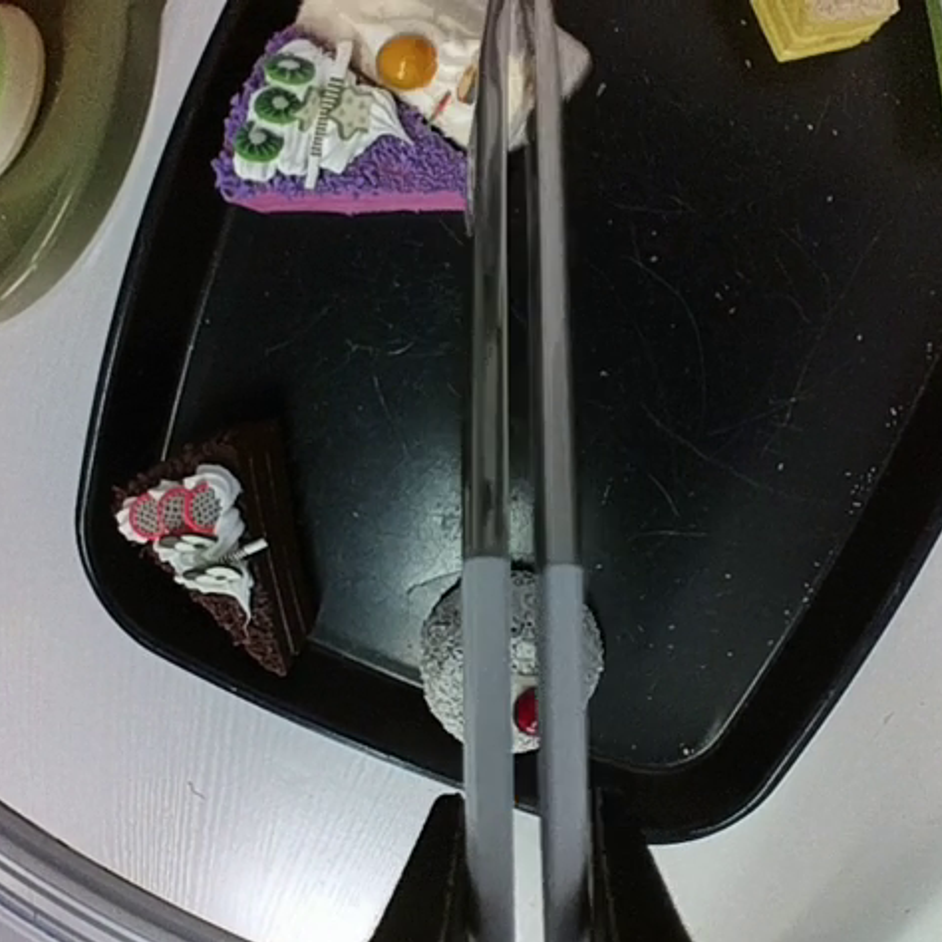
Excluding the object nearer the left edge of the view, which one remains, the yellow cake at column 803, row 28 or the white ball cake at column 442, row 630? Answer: The yellow cake.
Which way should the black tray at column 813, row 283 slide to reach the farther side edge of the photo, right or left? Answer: Left.
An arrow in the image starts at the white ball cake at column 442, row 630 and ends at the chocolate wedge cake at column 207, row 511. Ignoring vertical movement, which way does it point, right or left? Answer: Left.
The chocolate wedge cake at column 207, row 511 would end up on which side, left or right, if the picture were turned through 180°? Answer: Right.
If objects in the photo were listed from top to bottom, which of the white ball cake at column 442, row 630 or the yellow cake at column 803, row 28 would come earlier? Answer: The yellow cake.
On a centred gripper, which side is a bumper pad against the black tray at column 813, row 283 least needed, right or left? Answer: Left.
